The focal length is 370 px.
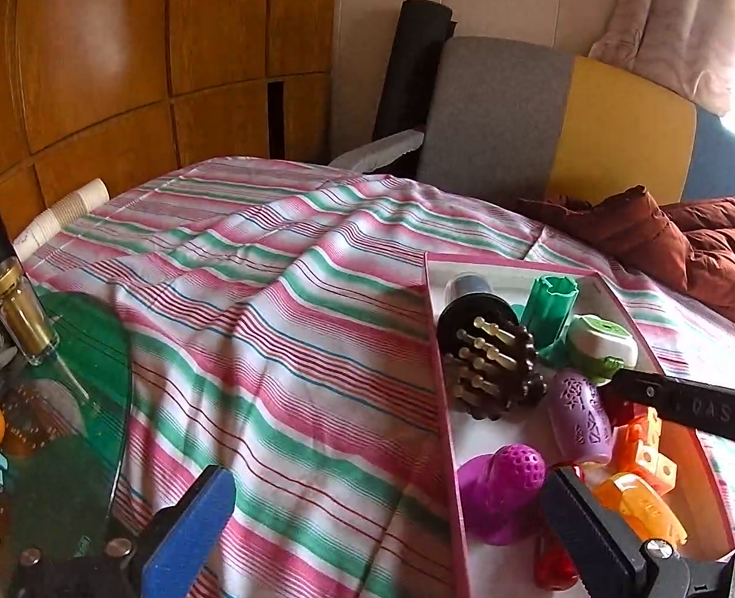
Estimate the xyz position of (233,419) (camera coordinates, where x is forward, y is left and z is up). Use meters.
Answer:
(0.210, 0.085, -0.072)

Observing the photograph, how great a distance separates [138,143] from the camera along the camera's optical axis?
708 mm

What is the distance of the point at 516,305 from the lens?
1.026ft

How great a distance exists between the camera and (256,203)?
0.523 meters

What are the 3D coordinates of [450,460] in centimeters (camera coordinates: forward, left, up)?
(17.1, -4.2, -8.2)

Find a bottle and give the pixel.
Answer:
[22, 324]

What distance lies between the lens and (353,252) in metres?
0.396

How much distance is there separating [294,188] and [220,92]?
612mm

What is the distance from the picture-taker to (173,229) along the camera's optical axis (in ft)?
1.468

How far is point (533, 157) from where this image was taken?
35.26 inches

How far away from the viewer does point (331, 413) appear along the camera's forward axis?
0.752 feet

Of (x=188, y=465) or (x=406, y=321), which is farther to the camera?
(x=406, y=321)

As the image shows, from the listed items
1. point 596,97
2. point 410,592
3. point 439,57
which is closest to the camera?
point 410,592

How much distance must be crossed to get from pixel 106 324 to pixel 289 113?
111.4cm

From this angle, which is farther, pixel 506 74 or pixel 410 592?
pixel 506 74

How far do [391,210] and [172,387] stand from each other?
355mm

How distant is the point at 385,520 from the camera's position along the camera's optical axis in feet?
0.551

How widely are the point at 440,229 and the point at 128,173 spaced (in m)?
0.748

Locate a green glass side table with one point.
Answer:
(91,360)
